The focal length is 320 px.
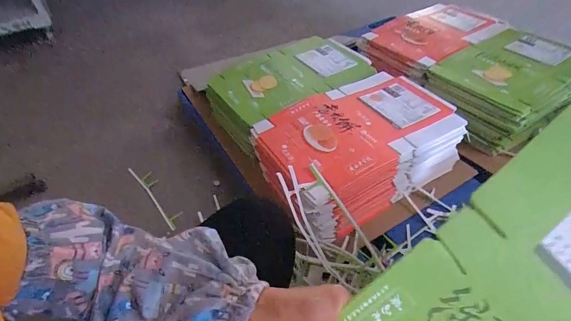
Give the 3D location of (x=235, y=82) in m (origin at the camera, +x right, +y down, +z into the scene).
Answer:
(-0.165, -0.258, 1.063)

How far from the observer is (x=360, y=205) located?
74.0cm

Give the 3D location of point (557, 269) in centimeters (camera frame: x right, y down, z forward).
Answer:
(24.2, 9.7, 28.6)

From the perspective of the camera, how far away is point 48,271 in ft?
0.93

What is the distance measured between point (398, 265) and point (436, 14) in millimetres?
1209

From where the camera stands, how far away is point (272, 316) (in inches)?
11.21

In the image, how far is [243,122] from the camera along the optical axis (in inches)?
36.88

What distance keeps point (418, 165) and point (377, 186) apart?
0.14 meters

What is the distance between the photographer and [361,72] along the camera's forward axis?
102.4 cm

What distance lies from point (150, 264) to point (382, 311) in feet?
0.76

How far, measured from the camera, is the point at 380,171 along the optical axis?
0.68 m

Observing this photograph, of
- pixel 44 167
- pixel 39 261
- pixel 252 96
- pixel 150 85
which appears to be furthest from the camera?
pixel 150 85

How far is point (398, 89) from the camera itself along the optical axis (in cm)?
90.1

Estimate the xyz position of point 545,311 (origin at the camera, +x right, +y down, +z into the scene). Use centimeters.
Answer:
(22.8, 13.2, 28.1)

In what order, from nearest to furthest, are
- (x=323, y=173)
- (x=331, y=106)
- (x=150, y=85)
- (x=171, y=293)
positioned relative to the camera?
(x=171, y=293)
(x=323, y=173)
(x=331, y=106)
(x=150, y=85)

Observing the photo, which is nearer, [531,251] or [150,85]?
[531,251]

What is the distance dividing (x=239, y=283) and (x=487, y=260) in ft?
0.75

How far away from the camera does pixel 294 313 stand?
285mm

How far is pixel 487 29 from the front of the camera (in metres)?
1.11

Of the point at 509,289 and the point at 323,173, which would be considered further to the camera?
the point at 323,173

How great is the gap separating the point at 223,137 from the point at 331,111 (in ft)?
1.58

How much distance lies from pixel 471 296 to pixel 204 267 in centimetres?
24.8

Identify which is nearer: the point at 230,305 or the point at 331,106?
the point at 230,305
